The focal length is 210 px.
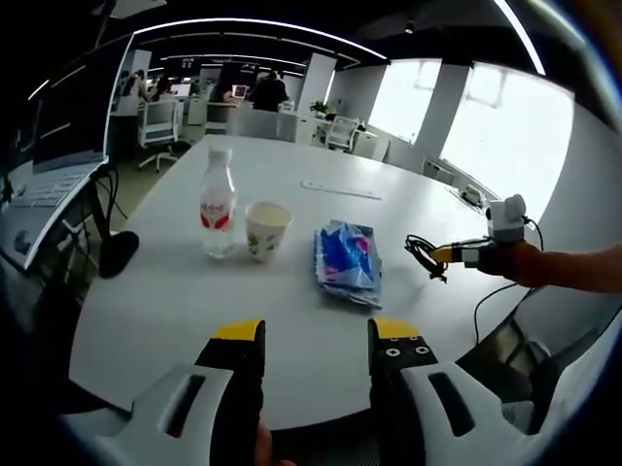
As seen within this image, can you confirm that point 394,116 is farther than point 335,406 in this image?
Yes

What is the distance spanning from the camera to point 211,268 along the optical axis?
28.7 centimetres

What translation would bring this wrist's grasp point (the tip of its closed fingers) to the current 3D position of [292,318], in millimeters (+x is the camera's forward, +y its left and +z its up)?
(134, 31, -67)

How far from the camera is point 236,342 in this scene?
0.082 meters

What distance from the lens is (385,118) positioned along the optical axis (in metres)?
3.582

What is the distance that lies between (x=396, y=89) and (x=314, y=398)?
460.8 centimetres

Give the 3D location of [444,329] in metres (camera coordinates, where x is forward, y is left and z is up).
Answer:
(0.292, -0.233, -0.179)

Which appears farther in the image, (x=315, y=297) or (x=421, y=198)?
(x=421, y=198)

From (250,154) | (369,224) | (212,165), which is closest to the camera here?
(212,165)

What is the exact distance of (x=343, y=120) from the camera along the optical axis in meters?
3.033

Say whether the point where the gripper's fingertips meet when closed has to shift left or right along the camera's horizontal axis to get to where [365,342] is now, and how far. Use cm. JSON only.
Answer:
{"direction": "right", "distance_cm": 7.1}

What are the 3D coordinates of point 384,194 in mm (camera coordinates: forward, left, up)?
(758, -259, 143)

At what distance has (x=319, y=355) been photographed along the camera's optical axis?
223 millimetres

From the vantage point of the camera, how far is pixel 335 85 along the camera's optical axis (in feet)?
17.481

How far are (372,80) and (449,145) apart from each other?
2.839 m

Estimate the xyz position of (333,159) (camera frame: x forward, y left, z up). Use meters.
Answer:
(0.971, -0.082, 0.355)

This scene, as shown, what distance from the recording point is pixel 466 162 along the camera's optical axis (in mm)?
2152

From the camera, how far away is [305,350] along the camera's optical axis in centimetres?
22.4

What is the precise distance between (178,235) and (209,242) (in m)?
0.094

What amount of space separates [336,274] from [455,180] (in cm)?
280.4

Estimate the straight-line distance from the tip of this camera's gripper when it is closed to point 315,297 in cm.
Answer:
18.1

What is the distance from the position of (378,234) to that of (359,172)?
1.626 feet

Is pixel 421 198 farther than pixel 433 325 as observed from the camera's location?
Yes

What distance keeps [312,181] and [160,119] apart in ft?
7.846

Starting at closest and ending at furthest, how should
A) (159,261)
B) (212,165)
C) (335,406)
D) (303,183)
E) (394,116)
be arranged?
(335,406), (212,165), (159,261), (303,183), (394,116)

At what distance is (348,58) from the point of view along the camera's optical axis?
4072mm

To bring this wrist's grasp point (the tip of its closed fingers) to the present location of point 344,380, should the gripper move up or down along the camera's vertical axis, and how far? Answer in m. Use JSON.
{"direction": "down", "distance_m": 0.130}
